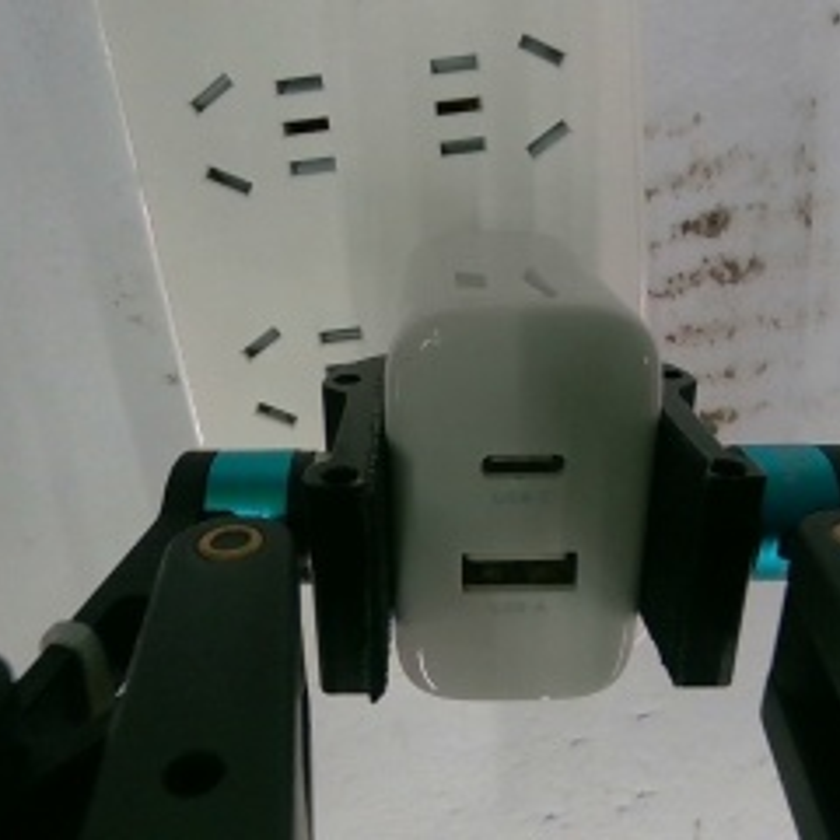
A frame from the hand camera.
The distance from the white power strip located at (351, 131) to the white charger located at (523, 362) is 6.2 centimetres.
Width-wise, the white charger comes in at 3.0 centimetres.
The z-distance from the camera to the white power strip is 12.5 centimetres.
